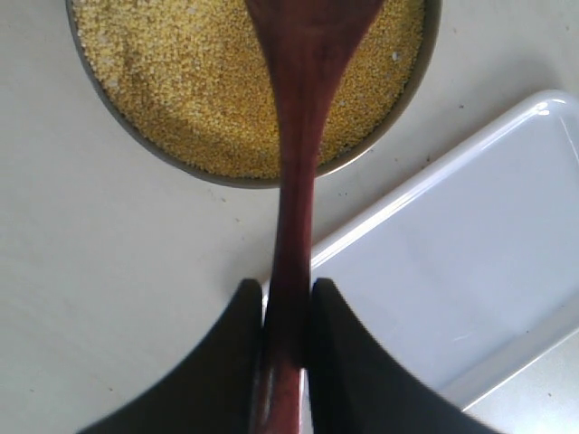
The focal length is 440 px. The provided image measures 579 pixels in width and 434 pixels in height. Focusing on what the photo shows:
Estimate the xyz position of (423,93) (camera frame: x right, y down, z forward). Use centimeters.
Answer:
(8.4, -6.6, 27.9)

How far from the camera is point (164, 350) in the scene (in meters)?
0.295

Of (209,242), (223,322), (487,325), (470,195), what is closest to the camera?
(223,322)

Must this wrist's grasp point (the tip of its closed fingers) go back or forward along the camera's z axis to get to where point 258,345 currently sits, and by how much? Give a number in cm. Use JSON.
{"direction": "back", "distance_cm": 2.0}

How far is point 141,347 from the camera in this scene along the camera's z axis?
0.954ft

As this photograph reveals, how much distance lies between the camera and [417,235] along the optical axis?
1.018 feet

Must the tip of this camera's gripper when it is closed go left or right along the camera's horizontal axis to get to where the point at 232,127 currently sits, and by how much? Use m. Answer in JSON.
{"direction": "left", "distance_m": 0.025}

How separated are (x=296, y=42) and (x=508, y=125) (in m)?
0.235

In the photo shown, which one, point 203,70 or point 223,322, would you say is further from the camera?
point 203,70

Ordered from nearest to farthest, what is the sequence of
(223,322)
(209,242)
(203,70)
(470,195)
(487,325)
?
(223,322)
(203,70)
(209,242)
(470,195)
(487,325)

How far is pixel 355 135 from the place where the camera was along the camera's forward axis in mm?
212

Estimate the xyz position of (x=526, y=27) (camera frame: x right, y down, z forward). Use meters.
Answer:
(0.148, -0.106, 0.280)

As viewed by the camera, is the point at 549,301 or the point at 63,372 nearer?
the point at 63,372

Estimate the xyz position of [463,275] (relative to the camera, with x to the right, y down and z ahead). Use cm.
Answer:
(12.8, 5.7, 32.9)

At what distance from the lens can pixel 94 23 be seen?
17.4 centimetres

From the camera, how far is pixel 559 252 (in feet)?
1.124

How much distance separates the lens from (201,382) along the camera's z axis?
0.234ft

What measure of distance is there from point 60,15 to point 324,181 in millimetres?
169

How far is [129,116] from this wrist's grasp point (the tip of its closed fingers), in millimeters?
118

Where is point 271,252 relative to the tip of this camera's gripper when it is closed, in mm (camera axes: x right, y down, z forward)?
(-10, 4, 170)

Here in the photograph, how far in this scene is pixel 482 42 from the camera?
27.7 centimetres

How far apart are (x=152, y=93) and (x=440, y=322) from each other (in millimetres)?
265

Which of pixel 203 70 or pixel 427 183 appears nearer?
pixel 203 70

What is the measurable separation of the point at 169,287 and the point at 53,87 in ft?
0.436

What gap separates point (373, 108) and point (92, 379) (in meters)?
0.243

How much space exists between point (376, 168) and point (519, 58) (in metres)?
0.114

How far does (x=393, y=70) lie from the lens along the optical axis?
0.205 metres
